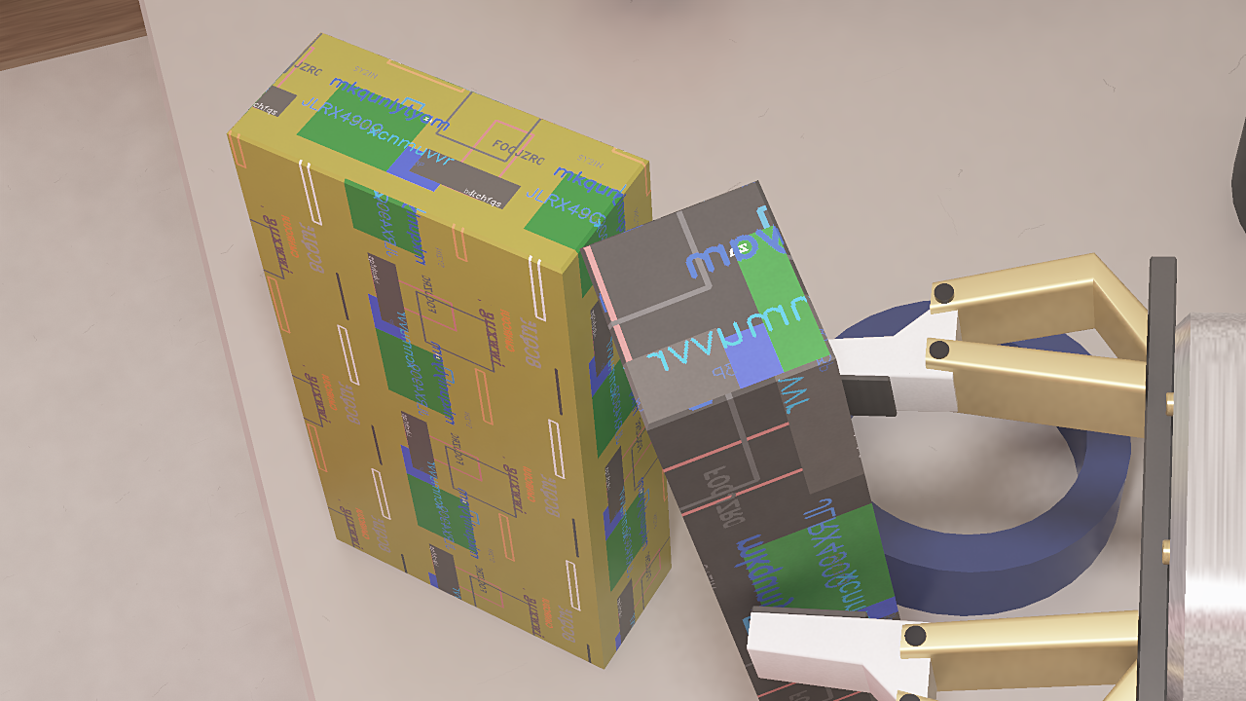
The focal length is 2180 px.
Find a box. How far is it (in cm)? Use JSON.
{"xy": [746, 415], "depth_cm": 40.7}
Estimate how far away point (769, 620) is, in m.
0.463
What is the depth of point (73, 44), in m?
2.037
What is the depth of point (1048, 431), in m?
0.685
